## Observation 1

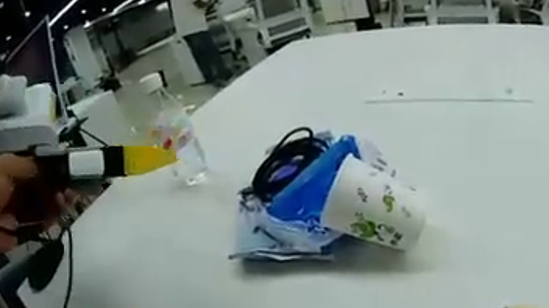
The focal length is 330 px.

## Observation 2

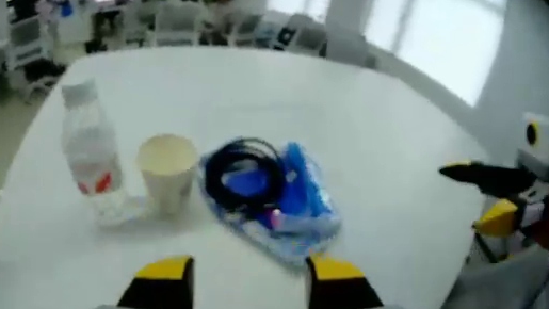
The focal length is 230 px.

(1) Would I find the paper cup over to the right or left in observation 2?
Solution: Left.
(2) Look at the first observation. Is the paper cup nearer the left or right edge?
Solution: Right.
